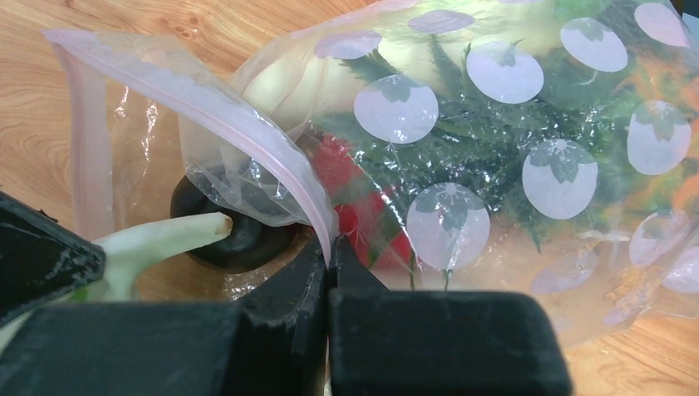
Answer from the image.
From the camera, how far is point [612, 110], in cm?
11.8 centimeters
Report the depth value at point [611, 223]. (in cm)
11.9 centimeters
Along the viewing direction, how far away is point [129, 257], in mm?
136 millimeters
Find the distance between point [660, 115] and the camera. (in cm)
12.1 centimeters
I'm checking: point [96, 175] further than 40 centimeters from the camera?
No
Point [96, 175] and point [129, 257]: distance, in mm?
92 millimeters
